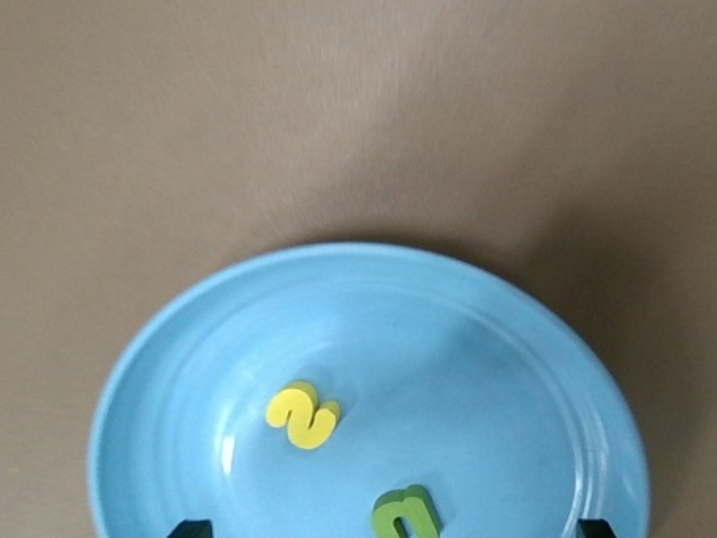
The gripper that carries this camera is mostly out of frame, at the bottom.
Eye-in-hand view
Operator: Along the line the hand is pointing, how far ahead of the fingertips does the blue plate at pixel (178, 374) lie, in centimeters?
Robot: 5.9 cm
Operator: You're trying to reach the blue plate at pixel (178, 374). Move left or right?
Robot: Left
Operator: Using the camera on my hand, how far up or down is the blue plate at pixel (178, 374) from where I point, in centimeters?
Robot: 3.1 cm up
